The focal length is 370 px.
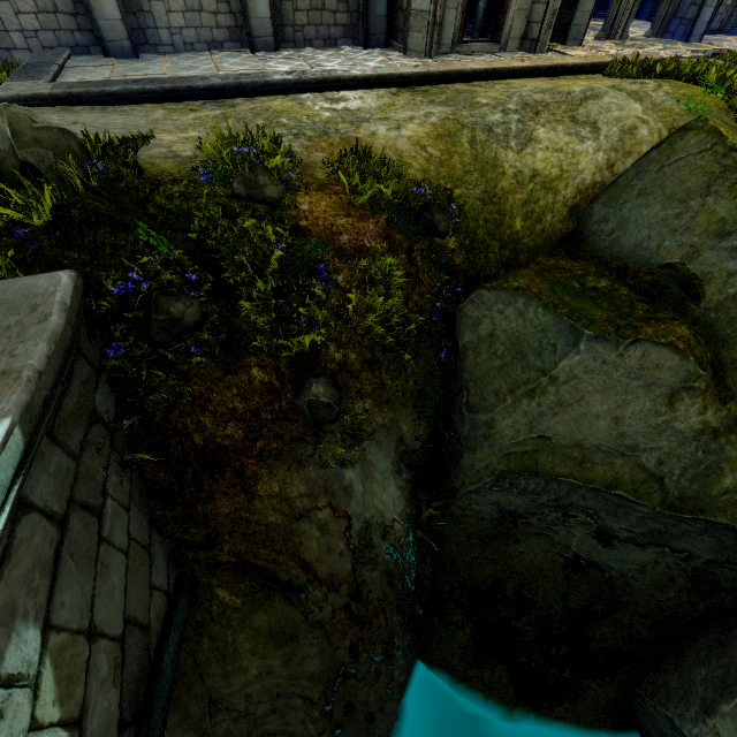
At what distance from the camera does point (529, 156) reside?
6.94m

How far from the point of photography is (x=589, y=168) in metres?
6.74

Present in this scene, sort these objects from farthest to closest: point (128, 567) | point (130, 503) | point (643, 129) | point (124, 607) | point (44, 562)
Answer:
point (643, 129), point (130, 503), point (128, 567), point (124, 607), point (44, 562)

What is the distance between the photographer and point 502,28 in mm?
10383

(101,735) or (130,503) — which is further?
(130,503)

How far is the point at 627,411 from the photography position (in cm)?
504

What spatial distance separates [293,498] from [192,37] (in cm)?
1189

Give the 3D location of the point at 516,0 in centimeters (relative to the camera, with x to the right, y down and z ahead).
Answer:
(400, -994, 995)

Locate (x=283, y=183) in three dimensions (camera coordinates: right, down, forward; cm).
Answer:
(-118, -257, 513)

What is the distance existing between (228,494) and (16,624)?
283 centimetres

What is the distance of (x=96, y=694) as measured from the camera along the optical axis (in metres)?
2.46

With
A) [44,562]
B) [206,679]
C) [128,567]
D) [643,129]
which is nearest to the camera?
[44,562]

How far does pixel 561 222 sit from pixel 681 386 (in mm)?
3661

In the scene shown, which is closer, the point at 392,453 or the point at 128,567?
the point at 128,567

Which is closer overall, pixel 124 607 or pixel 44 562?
pixel 44 562

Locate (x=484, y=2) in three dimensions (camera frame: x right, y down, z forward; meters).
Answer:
(3.58, -11.32, 11.41)

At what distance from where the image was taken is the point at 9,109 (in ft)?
11.3

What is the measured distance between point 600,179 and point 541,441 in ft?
16.2

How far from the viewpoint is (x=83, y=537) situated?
9.09ft

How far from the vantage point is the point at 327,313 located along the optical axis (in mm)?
4793

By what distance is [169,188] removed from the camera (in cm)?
469

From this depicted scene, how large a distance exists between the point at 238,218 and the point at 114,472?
11.1 ft

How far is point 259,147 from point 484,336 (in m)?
4.72
